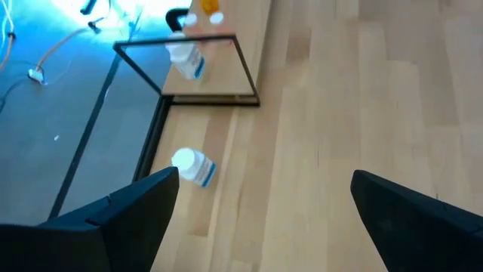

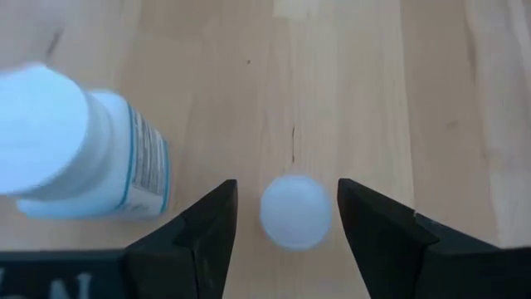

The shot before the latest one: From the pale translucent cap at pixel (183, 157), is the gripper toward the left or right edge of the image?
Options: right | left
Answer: right
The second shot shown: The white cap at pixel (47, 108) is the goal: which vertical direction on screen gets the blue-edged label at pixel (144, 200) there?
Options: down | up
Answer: up
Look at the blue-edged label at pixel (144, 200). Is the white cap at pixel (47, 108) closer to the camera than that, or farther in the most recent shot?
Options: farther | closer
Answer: closer
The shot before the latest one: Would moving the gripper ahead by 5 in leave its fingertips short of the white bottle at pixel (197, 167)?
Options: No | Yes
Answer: Yes
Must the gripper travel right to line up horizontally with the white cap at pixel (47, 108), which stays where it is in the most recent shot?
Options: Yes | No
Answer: No
